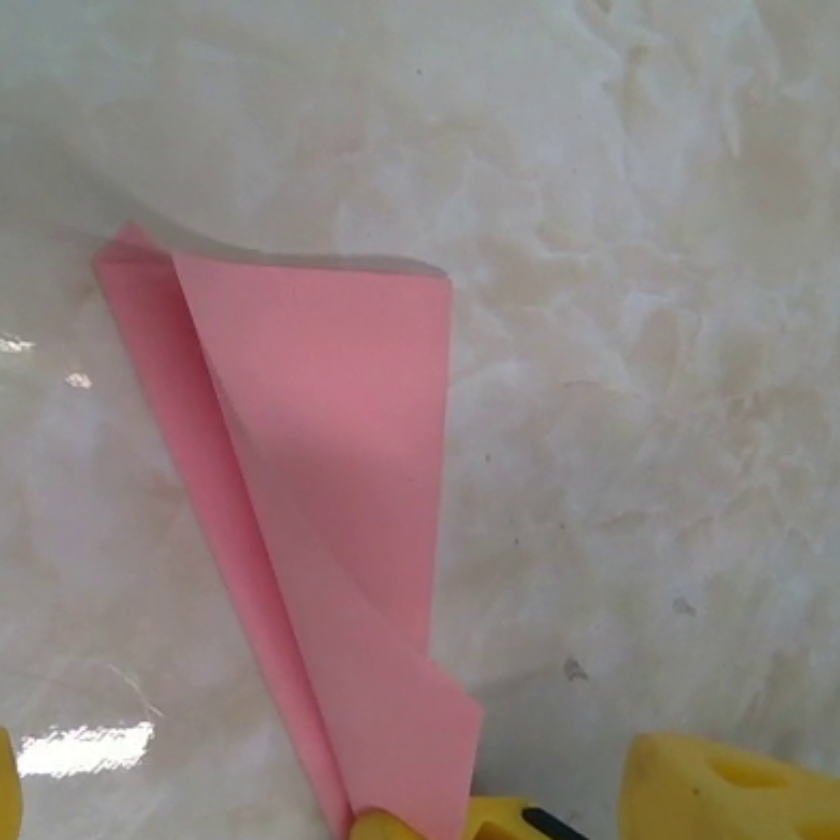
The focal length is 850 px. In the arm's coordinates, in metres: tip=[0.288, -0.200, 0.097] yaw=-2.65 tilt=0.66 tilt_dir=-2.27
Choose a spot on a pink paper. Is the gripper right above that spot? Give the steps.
Pink paper: at (293, 381)
Where the gripper would land: (60, 560)
Offset right in the picture ≈ 0.051 m
Offset up in the picture ≈ 0.030 m
Picture right, in the arm's axes = (cos(yaw), sin(yaw)) = (cos(-2.65), sin(-2.65)) = (-0.882, -0.472)
Picture up, in the arm's axes = (-sin(yaw), cos(yaw)) = (0.472, -0.882)
Move = offset right × picture right + offset up × picture up = 0.051 × (-0.882, -0.472) + 0.030 × (0.472, -0.882) = (-0.031, -0.051) m
Goal = tip + move = (0.288, -0.200) + (-0.031, -0.051) = (0.257, -0.251) m
Distance to move = √((-0.031)² + (-0.051)²) = 0.060 m
Lined up (within 0.02 m)? 0.060 ≥ 0.02, so no
